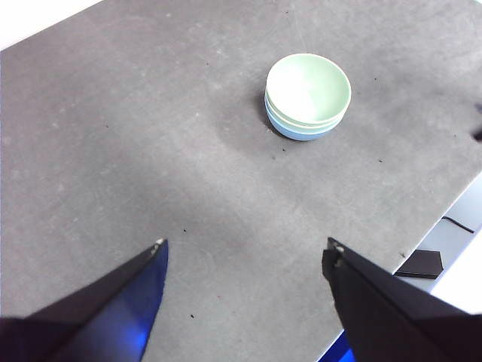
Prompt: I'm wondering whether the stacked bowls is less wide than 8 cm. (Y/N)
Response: N.

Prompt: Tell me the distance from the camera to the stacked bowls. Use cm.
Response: 63.8

